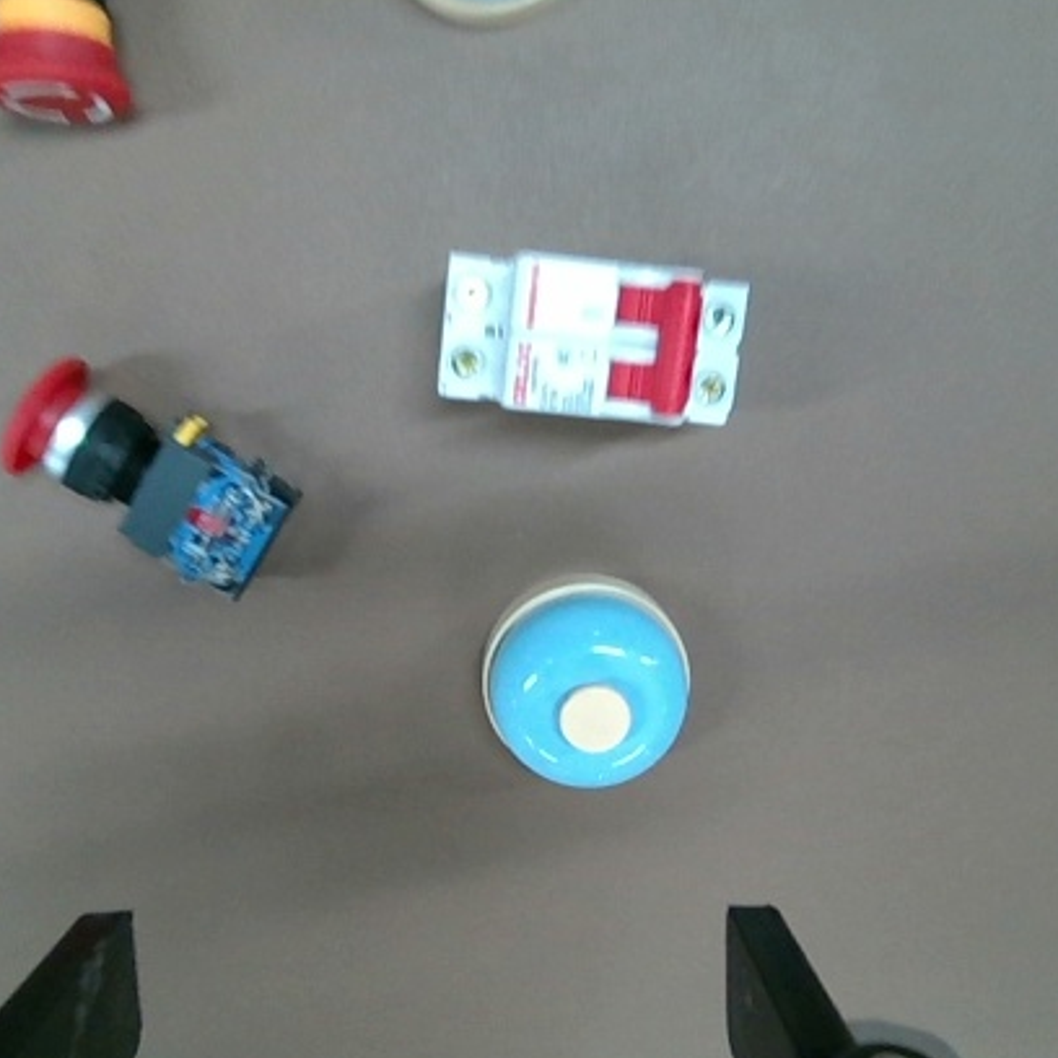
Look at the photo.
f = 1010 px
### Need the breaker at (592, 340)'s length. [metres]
0.077m.

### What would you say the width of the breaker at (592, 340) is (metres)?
0.036m.

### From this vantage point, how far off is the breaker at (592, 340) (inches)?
9.3in.

